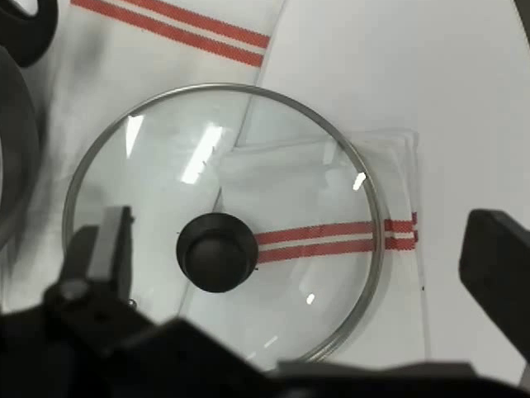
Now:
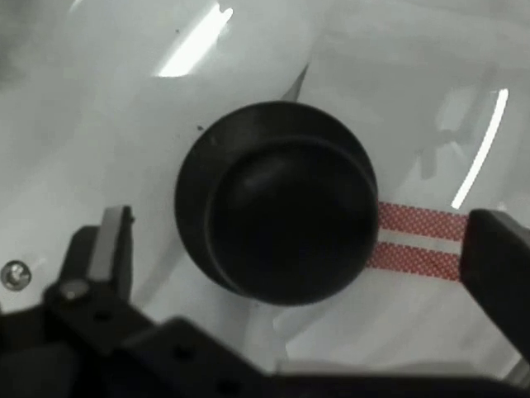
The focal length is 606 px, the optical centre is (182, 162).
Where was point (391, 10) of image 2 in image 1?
[247, 155]
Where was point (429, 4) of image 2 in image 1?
[262, 148]
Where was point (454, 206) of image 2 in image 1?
[305, 227]
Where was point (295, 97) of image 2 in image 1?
[219, 202]
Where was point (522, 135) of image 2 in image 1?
[325, 188]
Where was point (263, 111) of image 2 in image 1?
[197, 222]
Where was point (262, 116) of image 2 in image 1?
[197, 225]
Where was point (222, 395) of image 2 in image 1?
on the gripper
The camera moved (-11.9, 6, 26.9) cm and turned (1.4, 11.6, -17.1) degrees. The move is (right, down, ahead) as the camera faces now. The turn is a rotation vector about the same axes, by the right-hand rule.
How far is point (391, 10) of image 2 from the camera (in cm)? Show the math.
Same point in image 1: (247, 155)
Lens distortion: small
With the camera's turn undone = (247, 155) rotated by (-1.4, -11.6, 17.1) degrees = (123, 171)
Parallax in x = 123 − 391 = -268 px
Pixels from centre = 123 − 182 = -59 px
Depth = (focal length × move right − pixels from centre × move ahead) / parallax = (606 × (-11.9) − (-59) × 26.9) / (-268) = (-7211.4 − (-1587.1)) / (-268) = -5624.3 / (-268) = 21.0 cm
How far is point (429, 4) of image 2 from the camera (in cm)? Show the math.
Same point in image 1: (262, 148)
Lens distortion: small
With the camera's turn undone = (262, 148) rotated by (-1.4, -11.6, 17.1) degrees = (139, 169)
Parallax in x = 139 − 429 = -290 px
Pixels from centre = 139 − 182 = -43 px
Depth = (focal length × move right − pixels from centre × move ahead) / parallax = (606 × (-11.9) − (-43) × 26.9) / (-290) = (-7211.4 − (-1156.7)) / (-290) = -6054.7 / (-290) = 20.9 cm
